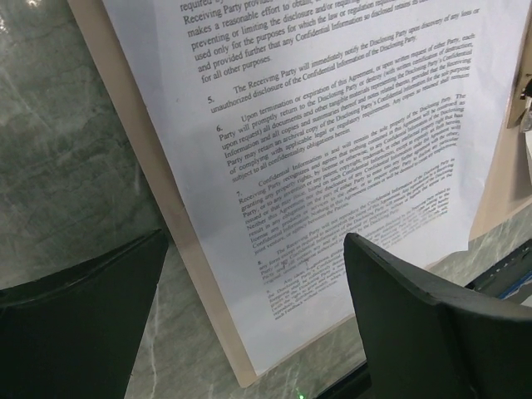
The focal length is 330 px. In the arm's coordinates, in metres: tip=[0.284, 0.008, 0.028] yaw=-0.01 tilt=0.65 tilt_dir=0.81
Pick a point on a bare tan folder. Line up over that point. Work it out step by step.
Bare tan folder: at (509, 189)
Where the gripper would land: (233, 219)
Offset right in the image ~ 0.274 m
Offset up in the image ~ -0.033 m (measured in the arm's xy plane; from this camera angle, the point appears above the landing spot)
Image right, in the arm's axes = (cos(yaw), sin(yaw)) = (cos(-0.01), sin(-0.01)) = (1.000, -0.010)
Image up, in the arm's axes = (-sin(yaw), cos(yaw)) = (0.010, 1.000)
Move = offset right * image right + offset up * image up = 0.274 * (1.000, -0.010) + (-0.033) * (0.010, 1.000) = (0.274, -0.036) m
New position = tip + move = (0.284, 0.008) + (0.274, -0.036) = (0.558, -0.028) m
Length of the move = sqrt(0.274**2 + (-0.036)**2) = 0.276 m
Lined up to begin with (within 0.02 m)? 0.276 >= 0.02, so no
